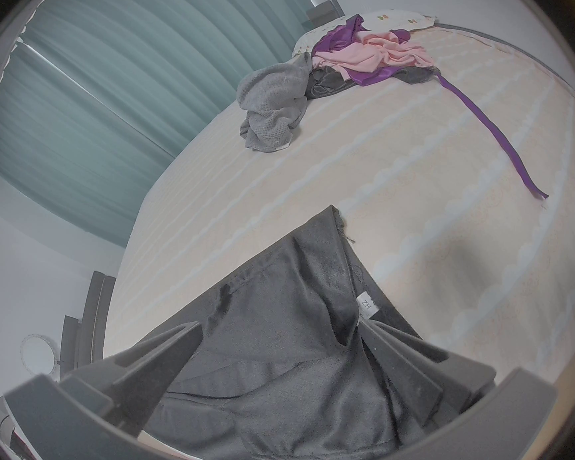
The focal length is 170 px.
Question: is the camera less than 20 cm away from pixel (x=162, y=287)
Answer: no

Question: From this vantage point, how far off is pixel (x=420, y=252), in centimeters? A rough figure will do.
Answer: roughly 13 cm

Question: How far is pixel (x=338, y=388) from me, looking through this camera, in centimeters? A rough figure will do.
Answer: roughly 10 cm

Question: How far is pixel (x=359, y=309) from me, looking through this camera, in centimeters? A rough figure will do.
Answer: roughly 13 cm

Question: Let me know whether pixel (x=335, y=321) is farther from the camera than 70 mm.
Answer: yes

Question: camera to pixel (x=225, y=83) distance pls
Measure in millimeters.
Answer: roughly 1031 mm

